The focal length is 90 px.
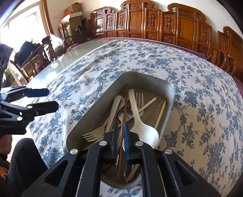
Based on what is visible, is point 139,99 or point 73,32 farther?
point 73,32

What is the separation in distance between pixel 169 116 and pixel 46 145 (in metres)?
0.281

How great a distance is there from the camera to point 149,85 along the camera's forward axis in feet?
0.685

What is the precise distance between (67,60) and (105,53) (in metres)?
0.283

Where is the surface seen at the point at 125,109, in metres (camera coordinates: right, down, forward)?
(0.009, 0.016, 0.199)

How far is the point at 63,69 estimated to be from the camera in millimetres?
413

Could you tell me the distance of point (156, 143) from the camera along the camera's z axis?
11.3 centimetres

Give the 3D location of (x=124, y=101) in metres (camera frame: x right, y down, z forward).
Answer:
(0.008, -0.001, 0.210)

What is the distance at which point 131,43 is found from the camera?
540 mm

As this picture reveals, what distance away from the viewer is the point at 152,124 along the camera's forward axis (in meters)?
0.178

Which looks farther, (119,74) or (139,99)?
(119,74)

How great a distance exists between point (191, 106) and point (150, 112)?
116mm

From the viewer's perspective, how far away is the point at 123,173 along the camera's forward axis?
12.4 cm

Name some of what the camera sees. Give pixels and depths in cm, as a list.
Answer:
- dark chopstick (125, 104): 20.6 cm
- white fork (97, 132): 17.5 cm

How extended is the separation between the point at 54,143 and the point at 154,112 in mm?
245

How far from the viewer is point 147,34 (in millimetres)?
993

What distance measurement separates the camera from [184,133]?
15.3 centimetres

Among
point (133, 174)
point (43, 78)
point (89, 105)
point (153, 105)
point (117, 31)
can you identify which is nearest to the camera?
point (133, 174)
